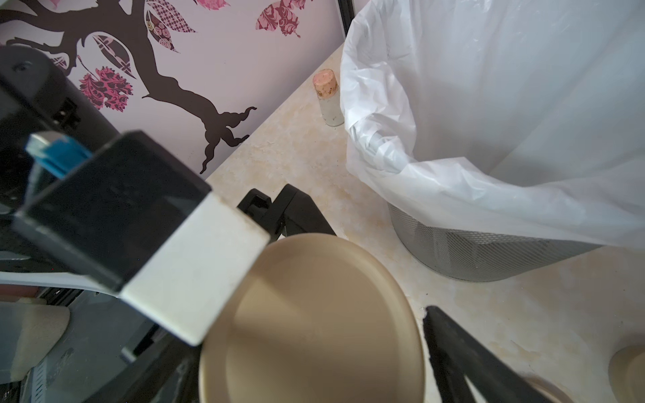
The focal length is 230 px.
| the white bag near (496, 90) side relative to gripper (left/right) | right |
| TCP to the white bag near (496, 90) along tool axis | 22 cm |
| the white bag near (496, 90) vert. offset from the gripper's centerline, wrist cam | 7 cm up |
